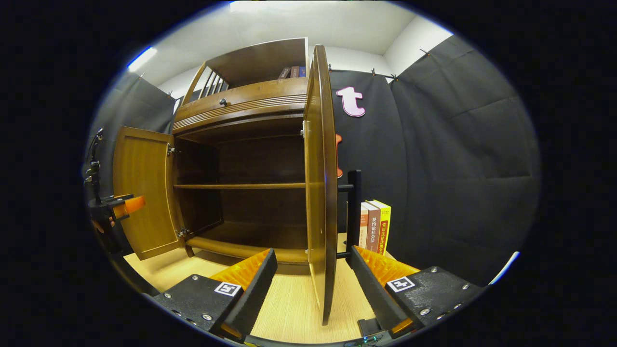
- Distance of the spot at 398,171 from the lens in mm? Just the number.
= 930
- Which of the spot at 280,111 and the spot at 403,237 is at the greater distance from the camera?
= spot at 403,237
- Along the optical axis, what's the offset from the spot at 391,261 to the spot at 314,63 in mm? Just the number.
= 48
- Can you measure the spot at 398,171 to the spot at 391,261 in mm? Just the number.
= 1001
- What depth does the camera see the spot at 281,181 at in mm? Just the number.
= 767
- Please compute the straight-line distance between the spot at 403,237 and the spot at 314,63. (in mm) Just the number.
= 1228
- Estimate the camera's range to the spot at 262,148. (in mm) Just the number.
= 776
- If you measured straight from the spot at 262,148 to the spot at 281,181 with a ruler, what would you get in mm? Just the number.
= 226
